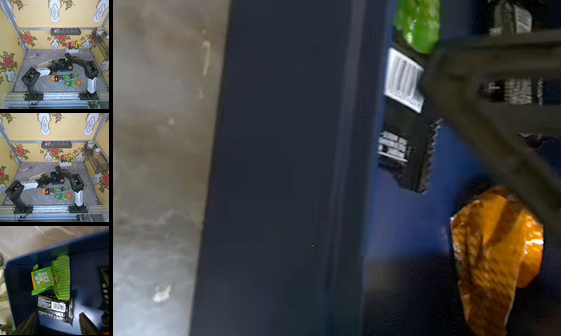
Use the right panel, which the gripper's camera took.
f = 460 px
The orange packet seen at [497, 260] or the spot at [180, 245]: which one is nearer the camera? The spot at [180, 245]
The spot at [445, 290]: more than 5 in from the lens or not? Yes
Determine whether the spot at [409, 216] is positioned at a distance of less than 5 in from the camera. No
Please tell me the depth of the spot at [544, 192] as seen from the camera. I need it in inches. About 4.1 in
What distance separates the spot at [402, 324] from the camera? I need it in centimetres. About 20.5 cm
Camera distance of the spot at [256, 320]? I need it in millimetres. About 115 mm
